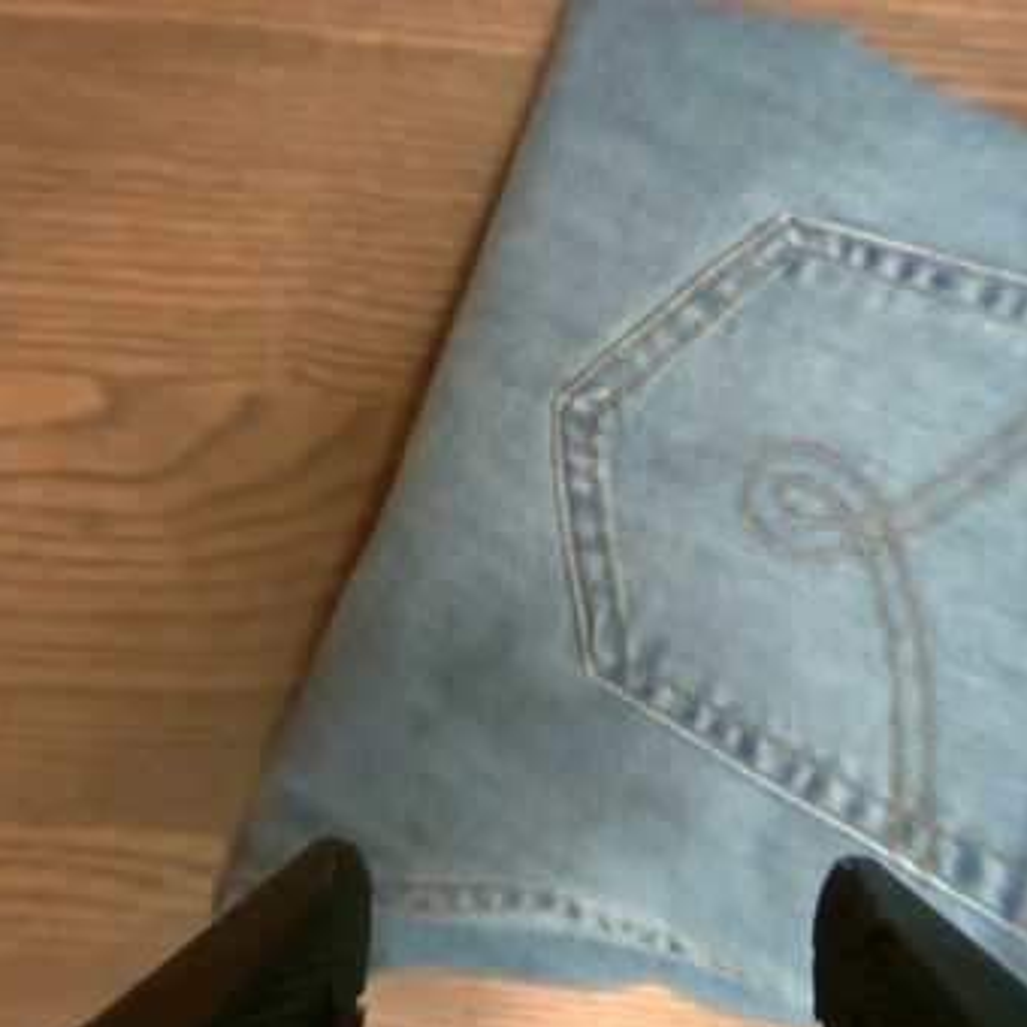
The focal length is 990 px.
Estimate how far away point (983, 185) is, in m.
0.257
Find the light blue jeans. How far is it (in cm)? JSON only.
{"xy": [971, 542], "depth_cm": 26.6}
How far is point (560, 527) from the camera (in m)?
0.260
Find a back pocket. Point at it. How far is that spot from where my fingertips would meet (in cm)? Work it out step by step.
Where the fingertips would meet: at (590, 893), depth ≈ 9.5 cm
Back pocket: at (910, 451), depth ≈ 26.3 cm
Ahead = object depth - fingertip depth = 26.3 - 9.5 = 16.8 cm
Right of the fingertips ≈ 8.4 cm
Down from the fingertips ≈ -5.9 cm
Straight-line distance = sqrt(ahead^2 + right^2 + down^2) = sqrt(16.8^2 + 8.4^2 + (-5.9)^2) = 19.7 cm
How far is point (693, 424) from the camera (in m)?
0.259
